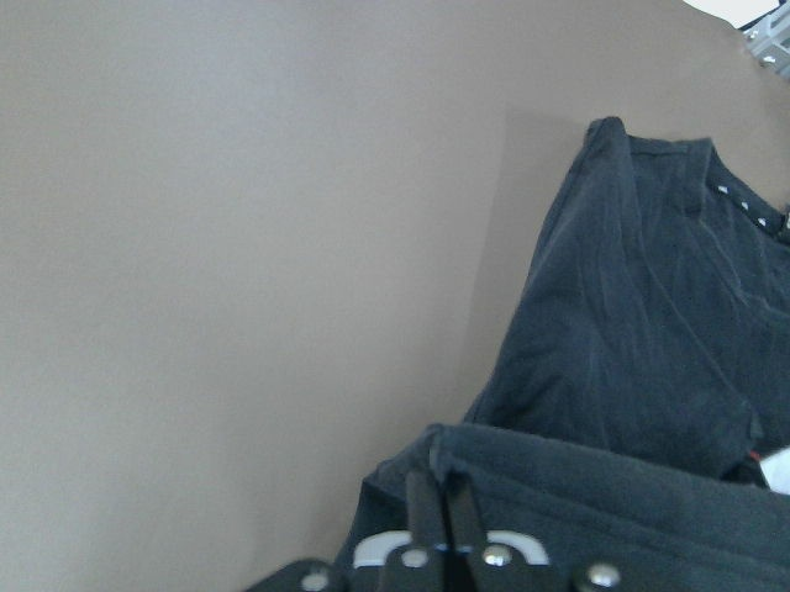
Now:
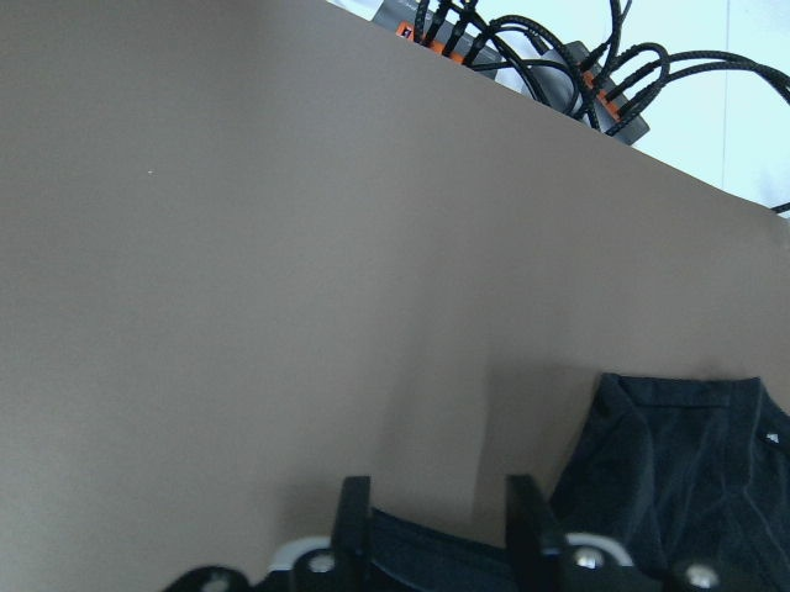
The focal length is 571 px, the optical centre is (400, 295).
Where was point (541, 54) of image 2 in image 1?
out of view
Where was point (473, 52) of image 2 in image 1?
out of view
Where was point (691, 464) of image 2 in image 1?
[658, 190]
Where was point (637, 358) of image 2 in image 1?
[619, 119]
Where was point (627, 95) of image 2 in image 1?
out of view
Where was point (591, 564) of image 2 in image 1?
on the gripper
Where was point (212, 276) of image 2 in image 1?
out of view
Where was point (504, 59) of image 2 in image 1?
out of view
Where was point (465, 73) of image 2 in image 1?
out of view
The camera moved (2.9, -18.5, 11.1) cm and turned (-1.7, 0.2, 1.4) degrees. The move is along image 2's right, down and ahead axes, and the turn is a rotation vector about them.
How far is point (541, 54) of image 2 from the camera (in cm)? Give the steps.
Match in image 1: out of view, so can't triangulate
Depth by eye ≈ 43.9 cm
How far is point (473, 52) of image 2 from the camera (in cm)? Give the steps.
Match in image 1: out of view, so can't triangulate
Depth by eye ≈ 38.5 cm
